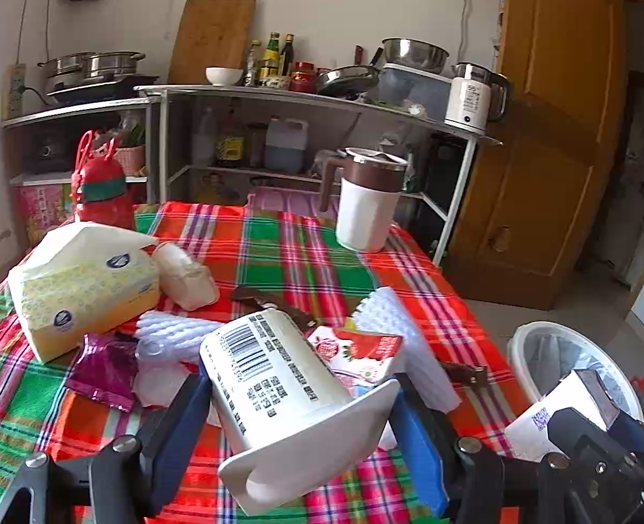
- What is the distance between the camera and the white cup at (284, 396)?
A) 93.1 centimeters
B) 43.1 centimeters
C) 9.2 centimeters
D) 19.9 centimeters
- C) 9.2 centimeters
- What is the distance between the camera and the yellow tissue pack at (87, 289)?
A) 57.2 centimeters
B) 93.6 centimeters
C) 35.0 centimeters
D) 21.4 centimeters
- D) 21.4 centimeters
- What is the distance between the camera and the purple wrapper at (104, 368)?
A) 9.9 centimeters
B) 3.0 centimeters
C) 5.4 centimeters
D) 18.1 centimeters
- D) 18.1 centimeters
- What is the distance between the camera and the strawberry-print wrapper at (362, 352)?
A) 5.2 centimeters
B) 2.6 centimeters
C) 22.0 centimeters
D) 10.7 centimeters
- C) 22.0 centimeters
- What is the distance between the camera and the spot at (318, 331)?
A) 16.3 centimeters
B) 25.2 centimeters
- B) 25.2 centimeters
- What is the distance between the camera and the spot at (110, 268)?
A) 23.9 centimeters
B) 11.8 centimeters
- A) 23.9 centimeters
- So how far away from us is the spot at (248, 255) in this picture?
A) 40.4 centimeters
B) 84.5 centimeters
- A) 40.4 centimeters
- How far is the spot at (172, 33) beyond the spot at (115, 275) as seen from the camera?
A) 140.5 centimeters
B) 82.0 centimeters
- B) 82.0 centimeters
